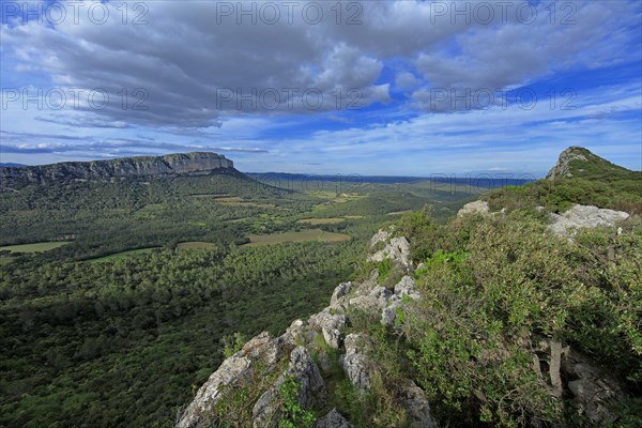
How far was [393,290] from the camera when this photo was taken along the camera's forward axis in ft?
89.8

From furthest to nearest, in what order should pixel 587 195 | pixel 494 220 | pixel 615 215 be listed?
pixel 587 195
pixel 615 215
pixel 494 220

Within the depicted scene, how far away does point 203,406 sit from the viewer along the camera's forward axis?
14.4 metres

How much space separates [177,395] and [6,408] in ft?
69.9

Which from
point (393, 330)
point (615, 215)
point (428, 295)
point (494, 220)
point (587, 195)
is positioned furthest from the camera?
point (587, 195)

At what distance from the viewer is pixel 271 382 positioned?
1409cm

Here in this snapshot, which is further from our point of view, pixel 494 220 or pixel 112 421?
pixel 112 421

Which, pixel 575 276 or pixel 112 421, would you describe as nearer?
pixel 575 276

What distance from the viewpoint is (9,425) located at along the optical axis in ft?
113

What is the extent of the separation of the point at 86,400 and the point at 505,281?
167 feet

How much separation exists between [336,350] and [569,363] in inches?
448

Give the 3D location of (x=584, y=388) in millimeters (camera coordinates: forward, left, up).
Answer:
(11695, -10264, -6808)

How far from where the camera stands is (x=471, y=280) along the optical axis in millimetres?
14656

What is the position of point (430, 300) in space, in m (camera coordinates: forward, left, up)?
(14.27, -5.21, -4.09)

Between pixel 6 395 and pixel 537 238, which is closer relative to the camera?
pixel 537 238

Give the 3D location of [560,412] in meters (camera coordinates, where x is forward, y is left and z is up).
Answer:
(10.10, -8.04, -6.67)

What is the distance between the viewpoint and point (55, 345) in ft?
189

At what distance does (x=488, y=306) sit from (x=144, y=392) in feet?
145

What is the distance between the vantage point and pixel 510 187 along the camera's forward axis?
45.4m

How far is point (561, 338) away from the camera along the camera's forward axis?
11234mm

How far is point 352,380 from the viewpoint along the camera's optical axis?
14.4 meters

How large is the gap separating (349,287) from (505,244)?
22715 millimetres

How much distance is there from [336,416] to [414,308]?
21.0ft
